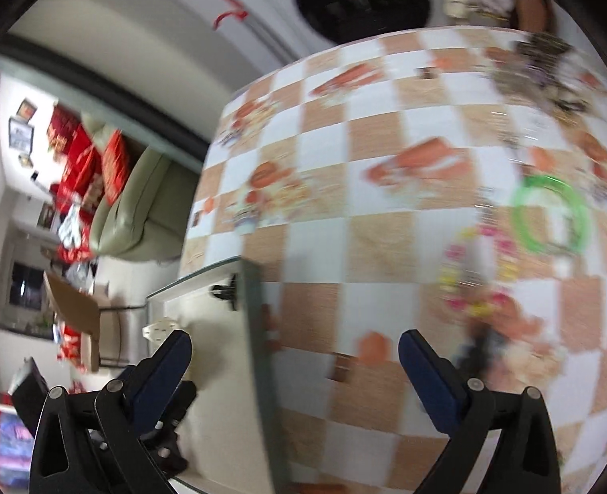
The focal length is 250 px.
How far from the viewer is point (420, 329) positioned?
17.0 cm

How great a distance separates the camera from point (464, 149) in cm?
18.6

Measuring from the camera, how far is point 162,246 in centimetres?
98.4

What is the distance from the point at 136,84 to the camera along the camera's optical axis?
0.579m

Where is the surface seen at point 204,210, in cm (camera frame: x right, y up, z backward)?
(-15.0, 5.7, -35.4)

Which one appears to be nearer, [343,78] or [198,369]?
[198,369]

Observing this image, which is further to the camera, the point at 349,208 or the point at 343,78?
the point at 343,78

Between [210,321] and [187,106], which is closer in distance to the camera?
[210,321]

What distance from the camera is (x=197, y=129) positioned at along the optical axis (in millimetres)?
876

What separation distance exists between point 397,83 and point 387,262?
0.228 meters

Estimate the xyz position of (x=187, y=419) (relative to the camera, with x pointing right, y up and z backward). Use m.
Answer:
(-0.158, -0.235, -0.250)

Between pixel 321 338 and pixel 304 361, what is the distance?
1.12 inches

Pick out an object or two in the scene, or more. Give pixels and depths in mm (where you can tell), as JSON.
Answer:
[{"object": "green ring", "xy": [549, 215]}, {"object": "table", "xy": [381, 129], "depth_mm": 239}]

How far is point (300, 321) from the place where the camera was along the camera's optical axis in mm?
225

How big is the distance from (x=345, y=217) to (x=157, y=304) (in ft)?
1.010

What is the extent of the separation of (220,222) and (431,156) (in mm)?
273

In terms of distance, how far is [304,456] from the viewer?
0.176 meters

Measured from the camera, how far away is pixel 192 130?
879mm
